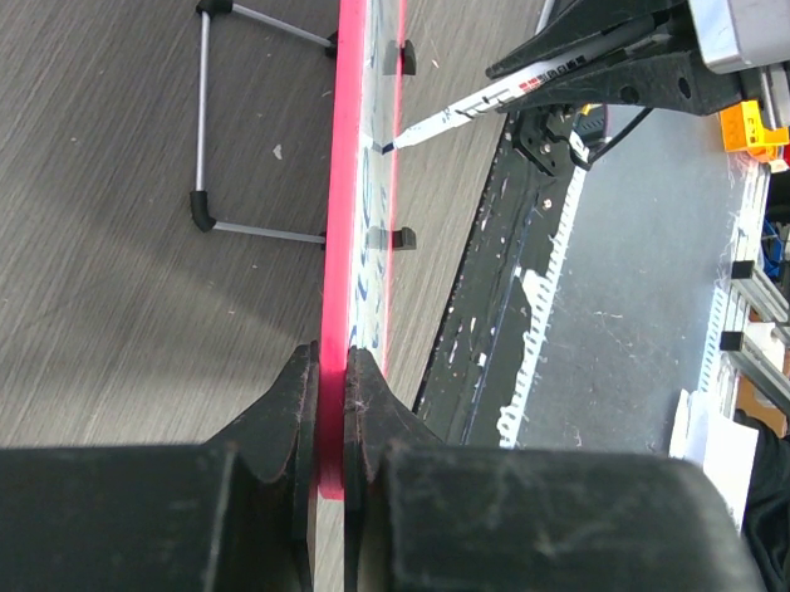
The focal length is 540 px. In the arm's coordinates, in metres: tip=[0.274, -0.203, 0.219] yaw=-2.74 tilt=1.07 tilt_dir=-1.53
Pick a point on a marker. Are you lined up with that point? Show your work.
Marker: pixel (541, 71)
Going straight down, the gripper lands at: (144, 349)
Offset right in the image: about 0.118 m
Offset up in the image: about 0.123 m
Image right, in the arm's axes = (cos(yaw), sin(yaw)) = (cos(-2.74), sin(-2.74)) = (-0.920, -0.391)
Image up, in the arm's axes = (-sin(yaw), cos(yaw)) = (0.391, -0.920)
Move = offset right * image right + offset up * image up = 0.118 * (-0.920, -0.391) + 0.123 * (0.391, -0.920) = (-0.060, -0.159) m
New position = tip + move = (0.274, -0.203) + (-0.060, -0.159) = (0.214, -0.362) m
Distance to move = sqrt((-0.060)^2 + (-0.159)^2) = 0.170 m
Lined up (within 0.02 m)? 0.170 >= 0.02, so no
